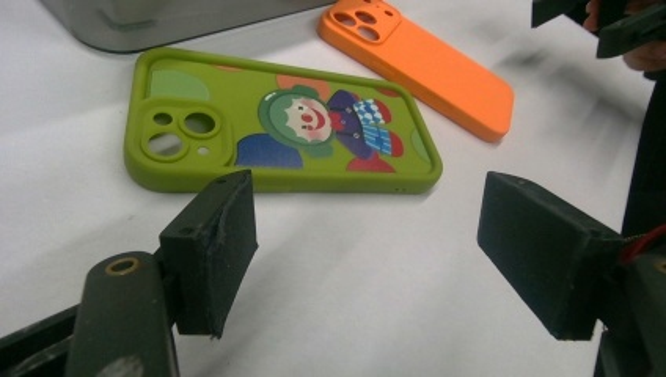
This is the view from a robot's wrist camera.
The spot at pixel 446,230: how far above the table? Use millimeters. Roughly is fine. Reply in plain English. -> It's 0 millimetres up.
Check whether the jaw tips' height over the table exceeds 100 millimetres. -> Nope
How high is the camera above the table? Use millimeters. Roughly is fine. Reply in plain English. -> The camera is at 131 millimetres.
